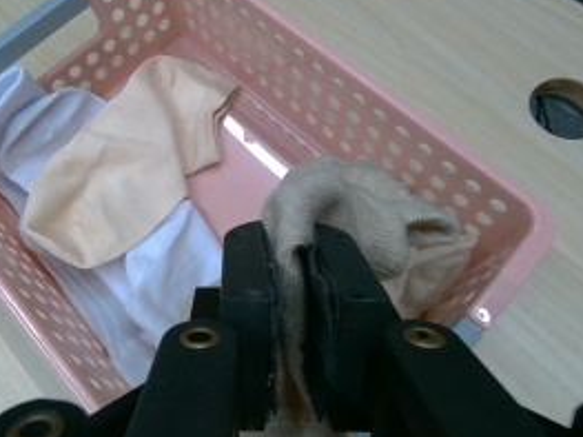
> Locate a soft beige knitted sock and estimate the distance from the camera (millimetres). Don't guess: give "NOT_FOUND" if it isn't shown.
(349,218), 126 millimeters
